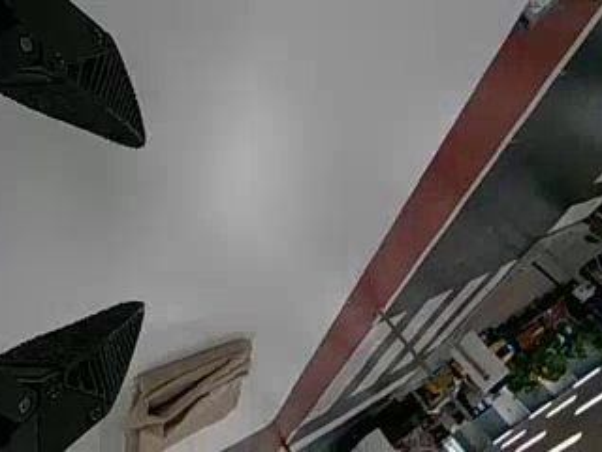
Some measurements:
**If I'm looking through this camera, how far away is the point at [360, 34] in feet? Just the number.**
1.2

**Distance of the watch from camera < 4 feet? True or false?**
Not visible

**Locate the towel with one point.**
[196, 387]

